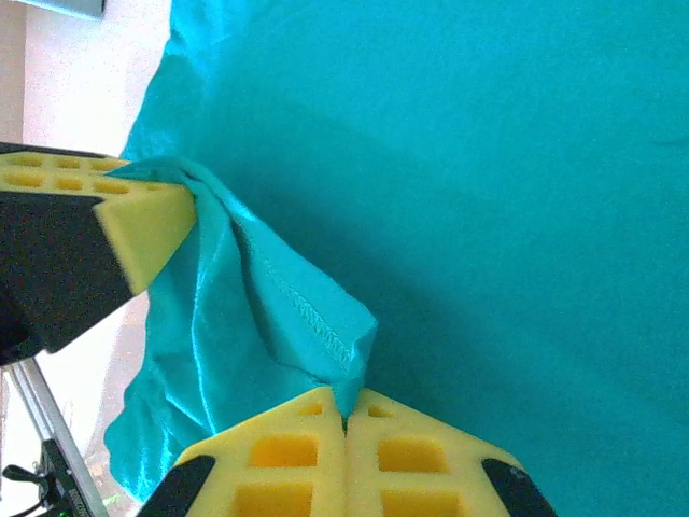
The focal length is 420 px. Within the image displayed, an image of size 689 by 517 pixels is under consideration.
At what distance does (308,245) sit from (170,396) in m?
0.105

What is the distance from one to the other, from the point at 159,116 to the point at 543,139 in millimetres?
187

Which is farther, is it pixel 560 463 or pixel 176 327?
pixel 176 327

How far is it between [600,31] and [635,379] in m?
0.079

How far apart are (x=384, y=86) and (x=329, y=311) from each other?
75 mm

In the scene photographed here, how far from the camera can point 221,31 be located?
0.188m

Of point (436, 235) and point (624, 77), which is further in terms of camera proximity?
point (436, 235)

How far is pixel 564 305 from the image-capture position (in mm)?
103

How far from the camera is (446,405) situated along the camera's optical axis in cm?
12.7

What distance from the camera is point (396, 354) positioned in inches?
5.42

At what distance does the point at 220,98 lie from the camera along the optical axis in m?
0.192

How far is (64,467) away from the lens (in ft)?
1.344

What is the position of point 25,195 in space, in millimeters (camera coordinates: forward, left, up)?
(122, 92, 18)

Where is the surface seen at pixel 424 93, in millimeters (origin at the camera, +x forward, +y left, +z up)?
(124, -24, 49)

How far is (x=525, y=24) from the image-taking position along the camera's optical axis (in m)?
0.104

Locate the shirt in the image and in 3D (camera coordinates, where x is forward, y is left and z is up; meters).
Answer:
(484, 215), at (0.115, -0.039, 0.012)

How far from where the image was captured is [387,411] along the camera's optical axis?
0.080 m

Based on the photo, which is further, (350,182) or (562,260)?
(350,182)
